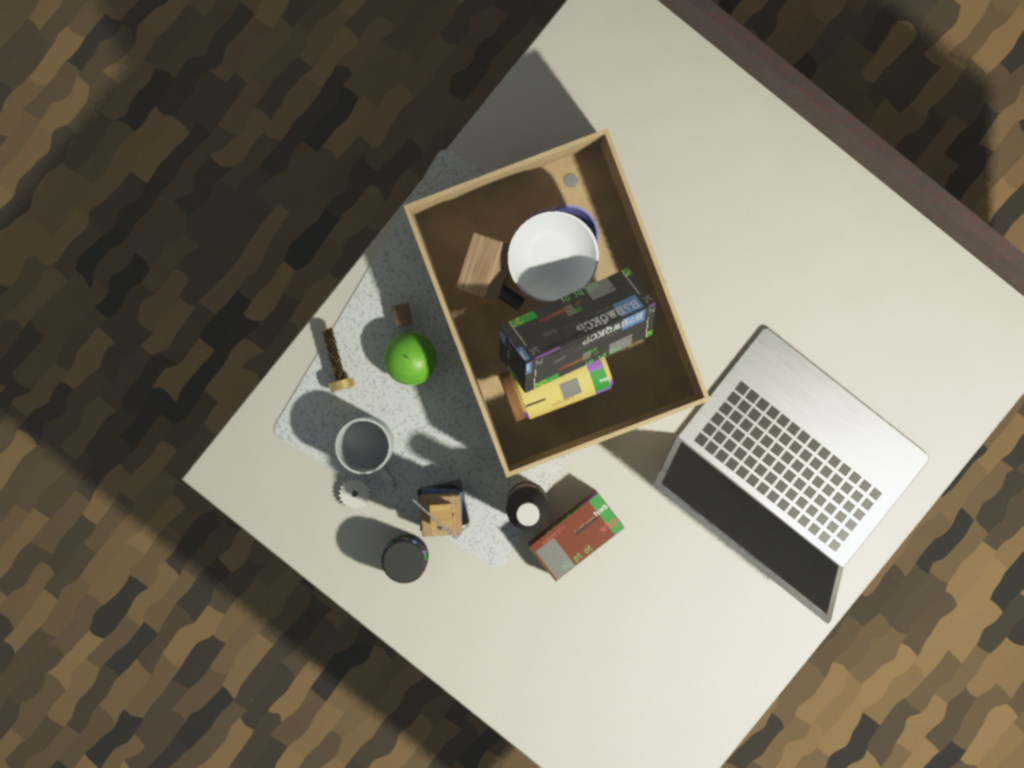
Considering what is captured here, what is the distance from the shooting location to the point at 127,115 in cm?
381.9

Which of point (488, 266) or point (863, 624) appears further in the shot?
point (863, 624)

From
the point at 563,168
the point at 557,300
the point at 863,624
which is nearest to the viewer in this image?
the point at 557,300

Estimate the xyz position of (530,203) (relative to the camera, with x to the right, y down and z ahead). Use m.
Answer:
(0.027, -0.262, 3.198)

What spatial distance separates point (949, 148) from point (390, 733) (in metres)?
1.405

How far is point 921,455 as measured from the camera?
3199 mm

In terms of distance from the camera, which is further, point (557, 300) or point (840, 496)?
point (840, 496)

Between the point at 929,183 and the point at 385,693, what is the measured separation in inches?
54.85

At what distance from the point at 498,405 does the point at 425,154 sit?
30.00 inches

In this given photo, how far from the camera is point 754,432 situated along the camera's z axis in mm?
3197

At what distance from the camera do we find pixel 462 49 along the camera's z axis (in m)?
3.816

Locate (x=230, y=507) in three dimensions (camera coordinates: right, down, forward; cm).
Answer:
(-41.0, 18.0, 321.2)

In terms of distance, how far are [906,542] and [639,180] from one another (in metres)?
0.989

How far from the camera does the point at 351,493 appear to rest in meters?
3.202

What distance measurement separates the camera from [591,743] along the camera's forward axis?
3.220 meters

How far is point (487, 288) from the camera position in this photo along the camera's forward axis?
120.58 inches

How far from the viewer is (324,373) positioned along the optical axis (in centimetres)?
320.6
